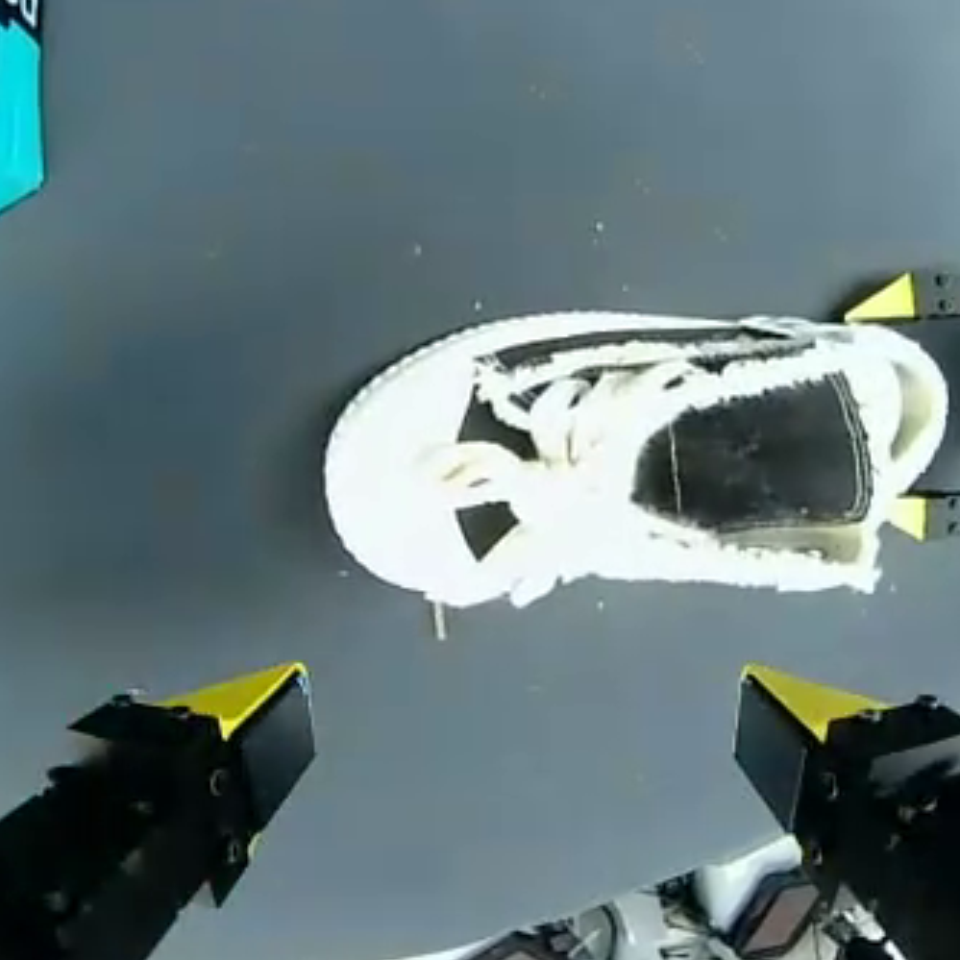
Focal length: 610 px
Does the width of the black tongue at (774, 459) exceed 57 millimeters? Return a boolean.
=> false
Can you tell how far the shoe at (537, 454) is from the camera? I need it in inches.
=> 7.4
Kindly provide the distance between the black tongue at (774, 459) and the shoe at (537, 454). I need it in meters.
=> 0.072
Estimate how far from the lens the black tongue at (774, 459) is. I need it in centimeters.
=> 17.1
